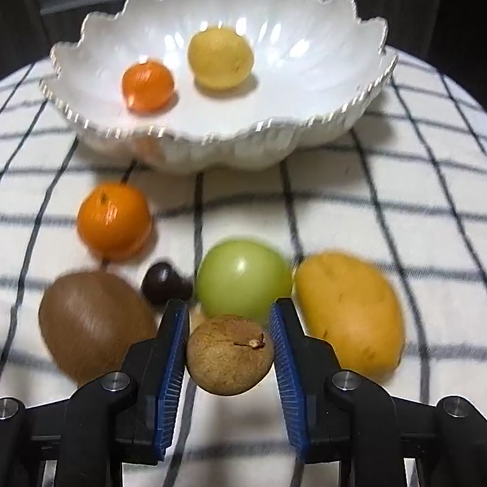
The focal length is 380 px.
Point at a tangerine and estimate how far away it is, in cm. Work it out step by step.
Location: (115, 221)
Edges: (114, 181), (114, 262)
Size in the image = 262 − 181 = 81 px
True size ≈ 4.9 cm
Depth = focal length × true size / size in the image = 380 × 4.9 / 81 = 23.0 cm
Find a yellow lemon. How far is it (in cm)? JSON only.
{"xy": [220, 59], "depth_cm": 28.6}
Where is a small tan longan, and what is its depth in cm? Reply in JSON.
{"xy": [230, 356], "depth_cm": 10.1}
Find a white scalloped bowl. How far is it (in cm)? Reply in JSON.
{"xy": [320, 134], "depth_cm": 22.6}
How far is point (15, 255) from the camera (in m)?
0.23
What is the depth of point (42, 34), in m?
0.84
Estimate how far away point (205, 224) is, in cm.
24.4
